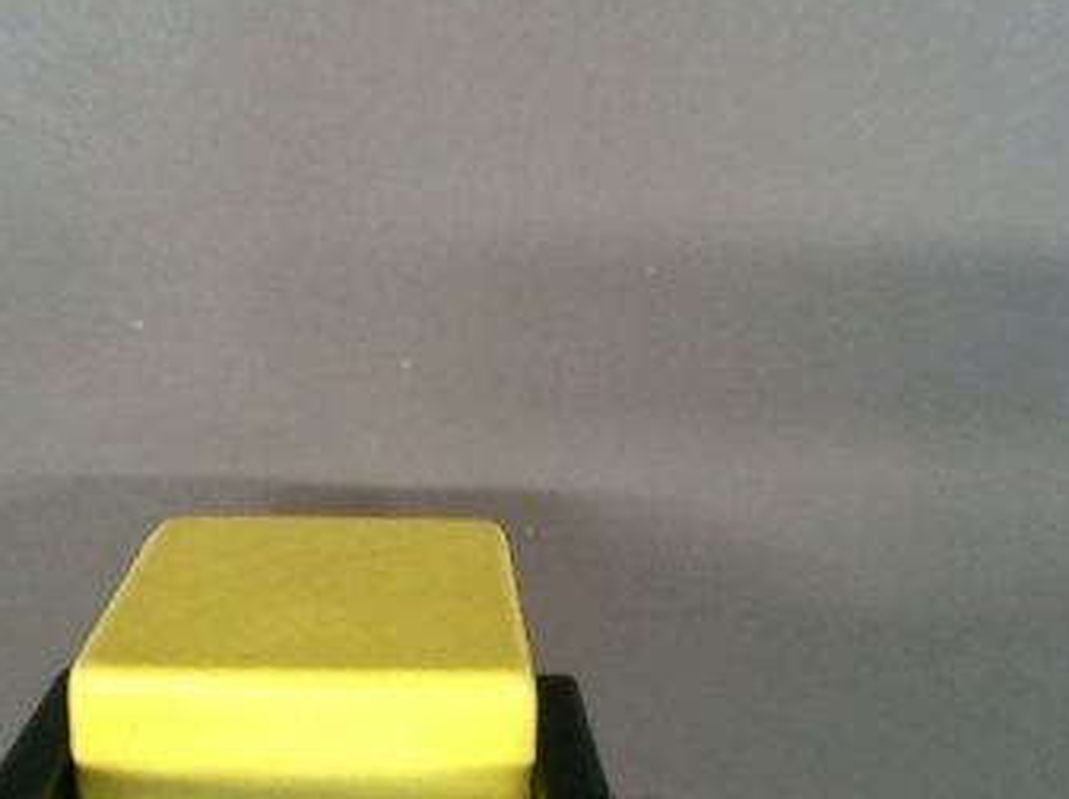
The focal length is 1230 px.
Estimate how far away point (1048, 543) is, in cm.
21.0
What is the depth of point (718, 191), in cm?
20.1
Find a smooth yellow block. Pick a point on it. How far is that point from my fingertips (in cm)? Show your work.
Where the fingertips would meet: at (323, 743), depth ≈ 16.4 cm
Smooth yellow block: at (302, 689), depth ≈ 13.0 cm
Forward = object depth − fingertip depth = 13.0 − 16.4 = -3.4 cm
Right of the fingertips ≈ 0.0 cm
Down from the fingertips ≈ -1.8 cm
Straight-line distance = √(forward² + right² + down²) = √((-3.4)² + 0.0² + (-1.8)²) = 3.8 cm
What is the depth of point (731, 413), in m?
0.207
